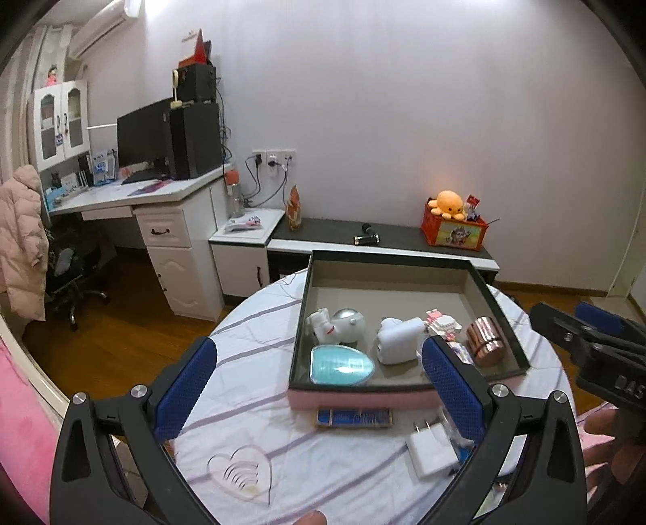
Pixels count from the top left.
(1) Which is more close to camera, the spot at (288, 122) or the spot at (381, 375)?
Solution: spot at (381, 375)
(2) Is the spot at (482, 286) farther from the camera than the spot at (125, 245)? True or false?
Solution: False.
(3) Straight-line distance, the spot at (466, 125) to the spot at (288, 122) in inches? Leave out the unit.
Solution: 38
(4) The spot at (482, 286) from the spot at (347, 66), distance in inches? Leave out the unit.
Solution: 47
